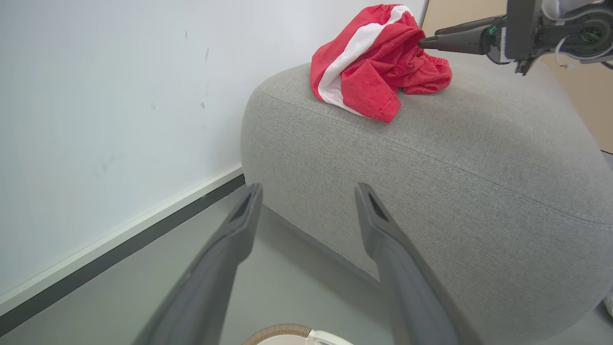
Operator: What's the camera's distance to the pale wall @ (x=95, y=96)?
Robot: I'd say 0.323 m.
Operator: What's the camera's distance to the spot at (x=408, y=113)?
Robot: I'd say 0.298 m.
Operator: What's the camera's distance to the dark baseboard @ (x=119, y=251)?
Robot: I'd say 0.442 m.
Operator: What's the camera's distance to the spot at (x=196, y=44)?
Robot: I'd say 0.406 m.
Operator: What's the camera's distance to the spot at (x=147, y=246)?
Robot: I'd say 0.483 m.
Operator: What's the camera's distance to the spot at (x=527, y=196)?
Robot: I'd say 0.229 m.
